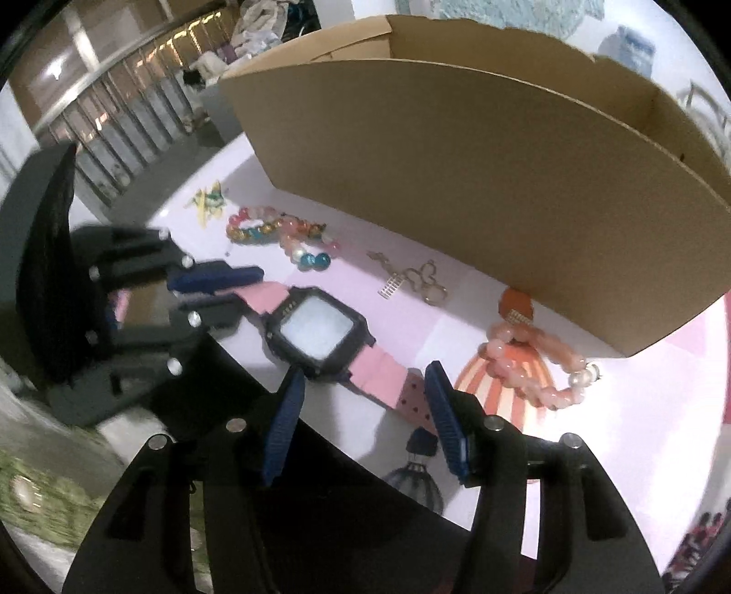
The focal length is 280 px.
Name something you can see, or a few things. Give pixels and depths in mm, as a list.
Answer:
- orange tag (519, 306): 138 mm

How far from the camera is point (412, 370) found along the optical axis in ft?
0.445

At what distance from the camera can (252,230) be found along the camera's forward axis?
7.44 inches

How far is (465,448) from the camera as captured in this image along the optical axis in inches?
2.78

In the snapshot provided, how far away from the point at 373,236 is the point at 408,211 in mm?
36

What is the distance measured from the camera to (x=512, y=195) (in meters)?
0.093

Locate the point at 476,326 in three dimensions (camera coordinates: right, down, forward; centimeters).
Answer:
(6.0, 1.3, 13.9)

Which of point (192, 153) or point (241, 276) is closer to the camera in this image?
point (241, 276)

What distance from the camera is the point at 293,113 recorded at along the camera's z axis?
0.124 m

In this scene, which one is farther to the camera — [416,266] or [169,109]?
[169,109]

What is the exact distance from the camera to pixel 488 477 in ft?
0.184

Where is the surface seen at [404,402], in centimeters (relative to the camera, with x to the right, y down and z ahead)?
(1.9, 4.6, 12.3)

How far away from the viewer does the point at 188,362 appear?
11.9 centimetres

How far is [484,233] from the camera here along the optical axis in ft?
0.407

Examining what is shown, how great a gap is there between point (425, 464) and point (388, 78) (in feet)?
0.535

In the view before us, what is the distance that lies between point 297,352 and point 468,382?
0.274 feet

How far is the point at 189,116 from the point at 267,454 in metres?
2.524
